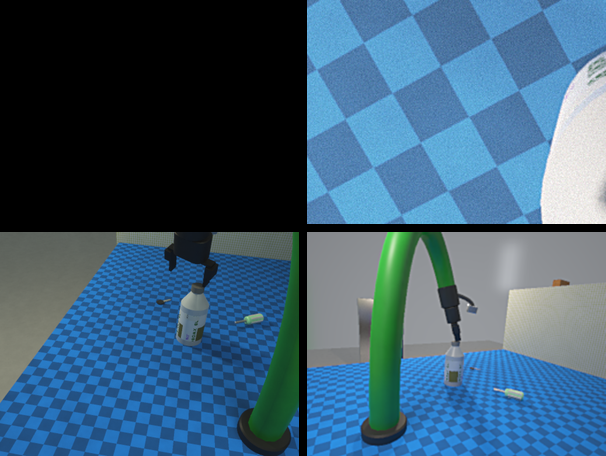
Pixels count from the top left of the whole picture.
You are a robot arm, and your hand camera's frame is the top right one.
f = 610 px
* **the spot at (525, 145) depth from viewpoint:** 25.6cm.
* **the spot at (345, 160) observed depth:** 27.4cm.
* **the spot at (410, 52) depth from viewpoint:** 25.9cm.
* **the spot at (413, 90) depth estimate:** 26.2cm.
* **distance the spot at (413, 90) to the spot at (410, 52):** 1.6cm.
